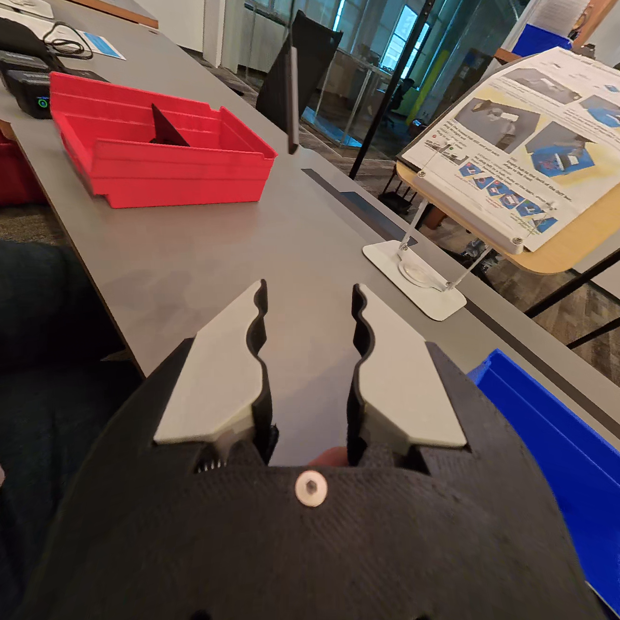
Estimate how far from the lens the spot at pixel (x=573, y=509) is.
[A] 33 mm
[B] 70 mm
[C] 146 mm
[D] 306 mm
[D] 306 mm
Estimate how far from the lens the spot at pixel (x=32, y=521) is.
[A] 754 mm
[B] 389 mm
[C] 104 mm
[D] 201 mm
[D] 201 mm
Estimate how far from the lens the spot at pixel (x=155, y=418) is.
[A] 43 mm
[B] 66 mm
[B] 66 mm
